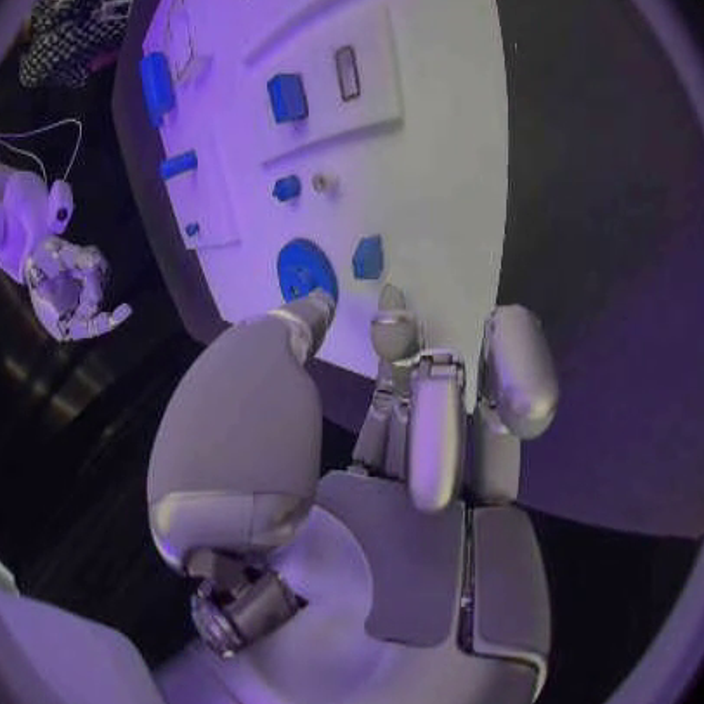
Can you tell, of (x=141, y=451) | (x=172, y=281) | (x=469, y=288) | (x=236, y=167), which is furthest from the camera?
(x=141, y=451)

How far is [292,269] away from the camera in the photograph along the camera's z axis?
0.18 m

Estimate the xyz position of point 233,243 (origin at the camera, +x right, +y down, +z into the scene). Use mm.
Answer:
(-137, -100, 239)

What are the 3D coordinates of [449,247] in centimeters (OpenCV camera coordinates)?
(5.7, -4.8, 12.3)

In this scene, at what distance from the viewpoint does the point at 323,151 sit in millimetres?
129

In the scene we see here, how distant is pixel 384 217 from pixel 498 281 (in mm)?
75

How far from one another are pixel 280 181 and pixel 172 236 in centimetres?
37.6

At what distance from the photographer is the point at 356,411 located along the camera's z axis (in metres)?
0.29

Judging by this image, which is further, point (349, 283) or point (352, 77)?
point (349, 283)

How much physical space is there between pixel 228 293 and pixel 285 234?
0.18m

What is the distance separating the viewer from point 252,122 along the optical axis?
13.4 centimetres

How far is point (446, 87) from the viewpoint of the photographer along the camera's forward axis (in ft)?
0.26

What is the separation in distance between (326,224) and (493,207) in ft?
0.36

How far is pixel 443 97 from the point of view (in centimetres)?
8.2

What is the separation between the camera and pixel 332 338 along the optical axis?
0.23m

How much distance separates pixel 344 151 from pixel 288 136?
0.135ft

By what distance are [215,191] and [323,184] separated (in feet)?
0.48

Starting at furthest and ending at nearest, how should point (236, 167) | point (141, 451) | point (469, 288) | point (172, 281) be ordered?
point (141, 451) > point (172, 281) > point (236, 167) > point (469, 288)

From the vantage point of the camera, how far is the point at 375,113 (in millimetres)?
97

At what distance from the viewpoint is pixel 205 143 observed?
0.546 feet

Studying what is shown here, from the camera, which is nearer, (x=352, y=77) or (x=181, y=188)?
(x=352, y=77)

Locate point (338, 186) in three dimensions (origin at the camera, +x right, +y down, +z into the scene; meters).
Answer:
(-0.008, -0.087, 0.139)

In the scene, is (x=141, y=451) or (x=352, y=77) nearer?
(x=352, y=77)
